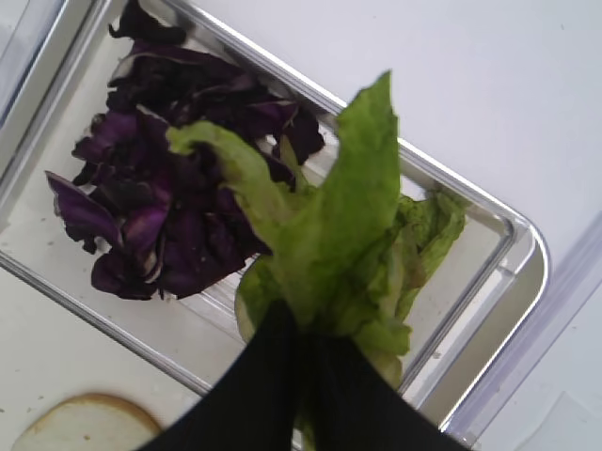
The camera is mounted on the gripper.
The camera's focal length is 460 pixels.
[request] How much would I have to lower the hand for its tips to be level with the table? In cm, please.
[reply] 12.0 cm
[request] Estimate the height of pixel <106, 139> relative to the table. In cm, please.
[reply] 2.2 cm
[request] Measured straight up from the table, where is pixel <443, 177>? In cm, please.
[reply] 2.7 cm
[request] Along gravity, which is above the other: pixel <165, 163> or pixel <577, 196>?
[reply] pixel <165, 163>
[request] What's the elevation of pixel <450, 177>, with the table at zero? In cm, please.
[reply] 2.8 cm
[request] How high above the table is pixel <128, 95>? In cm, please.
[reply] 2.3 cm
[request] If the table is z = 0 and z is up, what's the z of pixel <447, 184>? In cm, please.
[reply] 2.8 cm
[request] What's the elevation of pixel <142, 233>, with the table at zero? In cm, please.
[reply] 1.9 cm
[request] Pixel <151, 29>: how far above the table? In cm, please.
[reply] 1.8 cm
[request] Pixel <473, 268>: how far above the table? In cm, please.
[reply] 0.0 cm
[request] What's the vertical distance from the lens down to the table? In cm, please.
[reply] 23.4 cm
